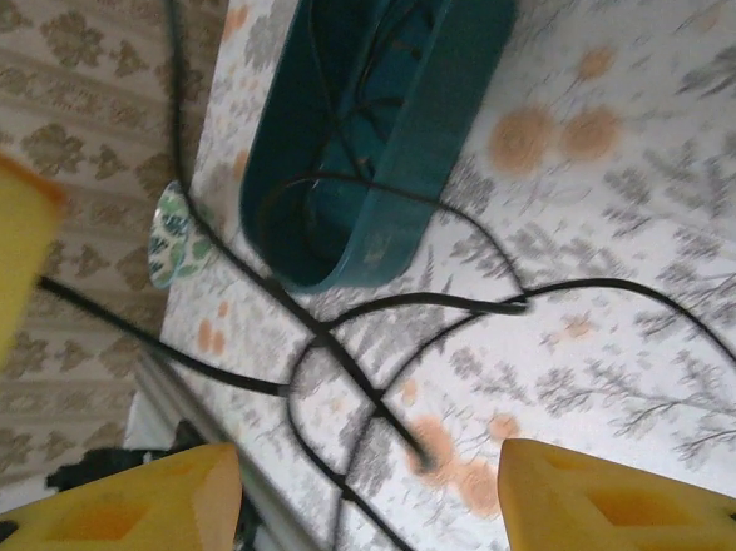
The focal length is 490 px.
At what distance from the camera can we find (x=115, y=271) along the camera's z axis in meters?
0.706

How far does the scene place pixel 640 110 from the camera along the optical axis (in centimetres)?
23.1

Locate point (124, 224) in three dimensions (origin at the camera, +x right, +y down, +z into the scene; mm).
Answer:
(-351, -73, 699)

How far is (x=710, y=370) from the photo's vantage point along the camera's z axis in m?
0.199

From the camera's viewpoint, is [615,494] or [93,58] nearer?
[615,494]

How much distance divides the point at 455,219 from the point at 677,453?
0.170 metres

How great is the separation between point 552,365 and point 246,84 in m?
0.479

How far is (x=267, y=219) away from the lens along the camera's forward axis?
1.330ft

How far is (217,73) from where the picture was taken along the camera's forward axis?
64.0cm

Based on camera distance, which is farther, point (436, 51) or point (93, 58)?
point (93, 58)

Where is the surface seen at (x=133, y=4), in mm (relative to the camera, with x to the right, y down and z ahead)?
(-311, -360, 642)

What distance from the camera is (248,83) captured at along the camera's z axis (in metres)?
0.563

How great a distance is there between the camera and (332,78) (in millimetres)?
396

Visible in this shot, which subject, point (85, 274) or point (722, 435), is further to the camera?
point (85, 274)

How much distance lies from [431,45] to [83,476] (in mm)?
434

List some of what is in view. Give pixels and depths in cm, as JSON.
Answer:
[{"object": "dark teal bin", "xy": [399, 204], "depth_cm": 28.8}]

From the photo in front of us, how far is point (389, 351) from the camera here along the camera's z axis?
1.117ft

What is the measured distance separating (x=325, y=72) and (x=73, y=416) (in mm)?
637
